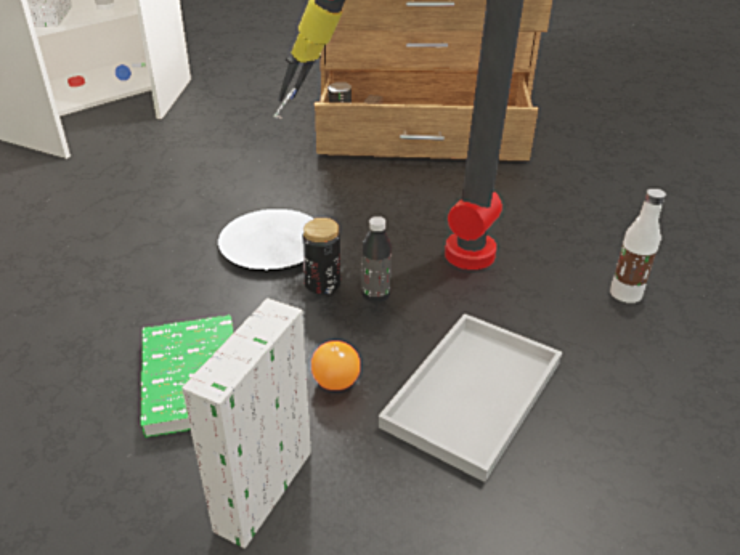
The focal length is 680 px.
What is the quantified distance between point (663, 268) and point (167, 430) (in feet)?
3.472

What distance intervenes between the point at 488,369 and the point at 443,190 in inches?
25.35

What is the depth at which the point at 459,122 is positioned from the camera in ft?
5.878

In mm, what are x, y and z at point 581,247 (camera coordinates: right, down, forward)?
(465, -66, 1545)

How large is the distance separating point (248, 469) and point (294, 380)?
0.441 ft

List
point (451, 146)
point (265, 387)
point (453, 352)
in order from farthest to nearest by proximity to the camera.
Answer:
1. point (451, 146)
2. point (453, 352)
3. point (265, 387)

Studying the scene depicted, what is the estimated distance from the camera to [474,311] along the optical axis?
53.64 inches

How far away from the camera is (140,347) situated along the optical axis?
1.263 meters

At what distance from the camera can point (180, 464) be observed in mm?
1052

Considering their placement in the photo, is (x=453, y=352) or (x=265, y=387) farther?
(x=453, y=352)

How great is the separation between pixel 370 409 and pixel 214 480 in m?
0.347

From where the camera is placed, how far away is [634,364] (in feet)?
4.108

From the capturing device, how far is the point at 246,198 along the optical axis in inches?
67.29

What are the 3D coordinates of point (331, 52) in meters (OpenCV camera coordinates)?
(-0.111, -0.645, 1.943)

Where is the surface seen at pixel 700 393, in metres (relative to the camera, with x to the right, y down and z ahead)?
(0.556, 0.196, 1.200)

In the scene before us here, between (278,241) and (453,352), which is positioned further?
(278,241)

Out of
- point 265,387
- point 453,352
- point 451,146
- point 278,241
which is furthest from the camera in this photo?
point 451,146

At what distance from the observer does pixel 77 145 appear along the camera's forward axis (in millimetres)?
1949

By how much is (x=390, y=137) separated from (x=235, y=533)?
1.182 meters

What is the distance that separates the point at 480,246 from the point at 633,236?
0.296 meters

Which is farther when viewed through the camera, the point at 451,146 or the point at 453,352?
the point at 451,146

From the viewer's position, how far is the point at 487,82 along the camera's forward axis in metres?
1.247

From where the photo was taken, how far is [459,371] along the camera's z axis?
1226 millimetres
